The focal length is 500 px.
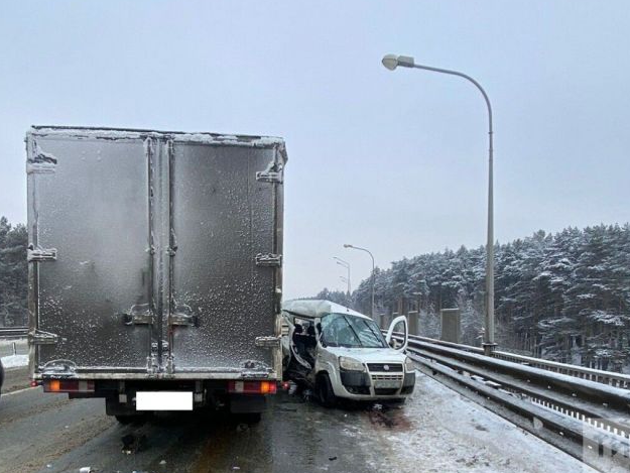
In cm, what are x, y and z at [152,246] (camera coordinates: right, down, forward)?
(-162, 10, 491)

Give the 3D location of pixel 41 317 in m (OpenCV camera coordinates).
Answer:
(-2.72, 0.80, 4.86)

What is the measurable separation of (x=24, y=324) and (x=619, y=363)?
59656 millimetres

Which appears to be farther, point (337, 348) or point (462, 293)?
point (462, 293)

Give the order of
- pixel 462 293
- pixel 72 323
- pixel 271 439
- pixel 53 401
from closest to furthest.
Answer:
pixel 72 323 → pixel 271 439 → pixel 53 401 → pixel 462 293

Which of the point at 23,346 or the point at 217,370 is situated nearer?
the point at 217,370

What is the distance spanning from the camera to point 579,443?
206 inches

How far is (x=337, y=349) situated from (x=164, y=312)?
14.1 feet

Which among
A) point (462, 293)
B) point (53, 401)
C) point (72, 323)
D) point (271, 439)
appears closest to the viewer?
point (72, 323)

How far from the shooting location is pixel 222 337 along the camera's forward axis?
5.01 m

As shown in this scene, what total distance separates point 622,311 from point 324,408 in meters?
48.9

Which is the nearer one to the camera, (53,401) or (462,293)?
(53,401)

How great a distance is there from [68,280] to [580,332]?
55.1 m

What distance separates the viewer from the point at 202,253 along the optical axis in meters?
4.99

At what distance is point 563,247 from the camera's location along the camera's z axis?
55.7m

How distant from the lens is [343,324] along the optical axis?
966cm

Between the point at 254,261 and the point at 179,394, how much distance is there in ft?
5.28

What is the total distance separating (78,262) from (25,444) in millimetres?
2611

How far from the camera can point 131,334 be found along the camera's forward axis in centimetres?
492

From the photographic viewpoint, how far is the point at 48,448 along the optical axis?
5590 millimetres

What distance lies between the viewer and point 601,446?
4.81m

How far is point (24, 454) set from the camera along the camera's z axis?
5.34 meters

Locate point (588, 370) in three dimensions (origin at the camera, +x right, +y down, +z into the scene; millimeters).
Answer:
(4484, 2205, 8197)
